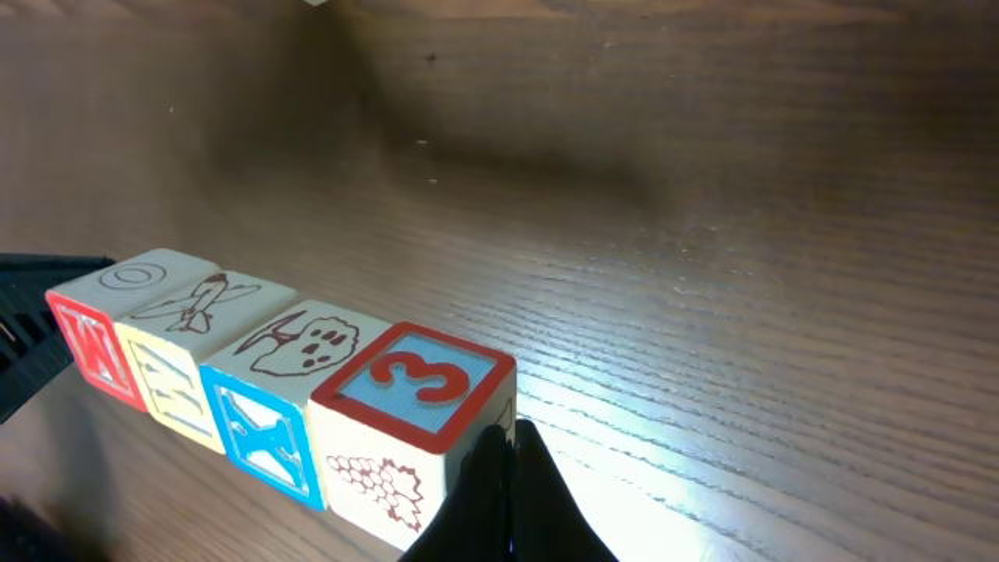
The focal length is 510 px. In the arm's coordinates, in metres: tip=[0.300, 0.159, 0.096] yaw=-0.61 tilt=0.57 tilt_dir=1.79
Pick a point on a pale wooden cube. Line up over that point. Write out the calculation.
Pale wooden cube: pixel (403, 408)
Going straight down, the gripper lands at: (615, 358)
Offset right in the picture ~ -0.014 m
Offset up in the picture ~ 0.011 m (measured parallel to the ground, though from here the point appears below the landing spot)
Picture right, in the arm's axes = (cos(yaw), sin(yaw)) = (cos(-0.61), sin(-0.61)) = (0.820, -0.573)
Picture up, in the arm's axes = (-sin(yaw), cos(yaw)) = (0.573, 0.820)
Move = offset right * picture right + offset up * picture up = -0.014 * (0.820, -0.573) + 0.011 * (0.573, 0.820) = (-0.005, 0.017) m
Target = tip + move = (0.300, 0.159) + (-0.005, 0.017) = (0.295, 0.176) m
Length of the move = sqrt((-0.005)**2 + 0.017**2) = 0.018 m
Lined up before moving (within 0.02 m)? 0.018 < 0.02, so yes
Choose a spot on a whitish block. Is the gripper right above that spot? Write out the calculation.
Whitish block: pixel (261, 375)
Going straight down, the gripper lands at: (615, 358)
Offset right in the picture ~ -0.046 m
Offset up in the picture ~ 0.015 m (measured parallel to the ground, though from here the point appears below the landing spot)
Picture right, in the arm's axes = (cos(yaw), sin(yaw)) = (cos(-0.61), sin(-0.61)) = (0.820, -0.573)
Picture up, in the arm's axes = (-sin(yaw), cos(yaw)) = (0.573, 0.820)
Move = offset right * picture right + offset up * picture up = -0.046 * (0.820, -0.573) + 0.015 * (0.573, 0.820) = (-0.029, 0.039) m
Target = tip + move = (0.300, 0.159) + (-0.029, 0.039) = (0.271, 0.198) m
Length of the move = sqrt((-0.029)**2 + 0.039**2) = 0.049 m
Lined up (within 0.02 m)? 0.049 >= 0.02, so no
